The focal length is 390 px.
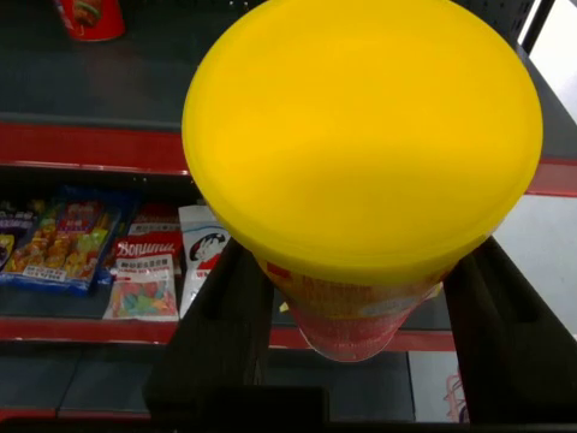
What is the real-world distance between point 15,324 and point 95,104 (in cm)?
52.2

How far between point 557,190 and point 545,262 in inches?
49.47

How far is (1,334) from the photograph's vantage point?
0.766m

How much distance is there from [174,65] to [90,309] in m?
0.477

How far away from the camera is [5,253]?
81.4 centimetres

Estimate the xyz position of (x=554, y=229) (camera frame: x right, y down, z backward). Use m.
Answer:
(1.070, 0.052, -1.531)

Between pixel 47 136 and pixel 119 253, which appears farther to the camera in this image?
pixel 119 253

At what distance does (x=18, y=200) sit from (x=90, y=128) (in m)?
0.626

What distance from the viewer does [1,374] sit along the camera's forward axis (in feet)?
3.605

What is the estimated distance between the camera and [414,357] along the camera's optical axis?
1.143 m

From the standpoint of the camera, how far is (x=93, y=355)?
3.660 ft

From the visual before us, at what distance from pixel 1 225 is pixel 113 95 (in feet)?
1.915

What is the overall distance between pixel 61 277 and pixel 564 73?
8.810ft

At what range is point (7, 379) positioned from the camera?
1.092 metres

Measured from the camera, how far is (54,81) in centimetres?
46.4

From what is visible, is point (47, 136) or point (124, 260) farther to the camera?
point (124, 260)

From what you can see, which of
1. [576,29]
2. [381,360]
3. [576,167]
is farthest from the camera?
[576,29]

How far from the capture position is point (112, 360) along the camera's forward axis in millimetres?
1105

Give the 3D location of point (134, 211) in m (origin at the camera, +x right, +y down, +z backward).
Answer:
(-0.320, -0.010, -0.878)

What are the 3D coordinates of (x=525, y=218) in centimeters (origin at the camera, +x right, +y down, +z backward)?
(97.1, 0.9, -156.8)

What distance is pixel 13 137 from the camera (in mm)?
414

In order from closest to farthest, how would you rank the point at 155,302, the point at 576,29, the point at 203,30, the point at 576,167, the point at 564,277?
the point at 576,167 < the point at 203,30 < the point at 155,302 < the point at 564,277 < the point at 576,29

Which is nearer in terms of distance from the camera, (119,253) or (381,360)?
(119,253)
